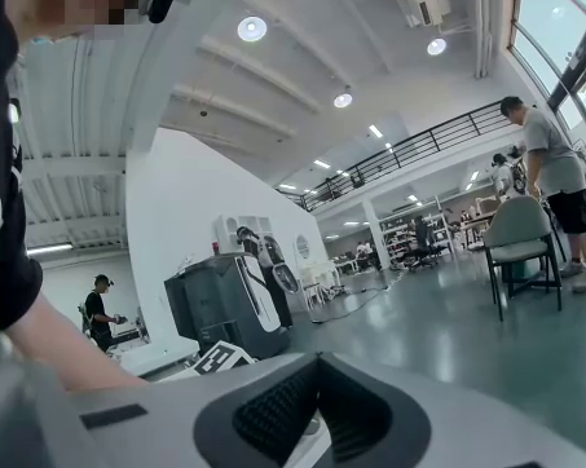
Prompt: what is distance of the spot at (x=449, y=114) to the camera
(in m)
Response: 4.16 metres

Prompt: Is the camera more than 8.7 metres away from the spot at (x=320, y=277)?
Response: nope

Prompt: What is the distance between the camera and the spot at (x=312, y=160) in m?
Response: 7.58 metres

Prompt: Distance from camera to the spot at (x=276, y=91) minus distance to the spot at (x=179, y=283): what is it in m?
Response: 3.83 metres

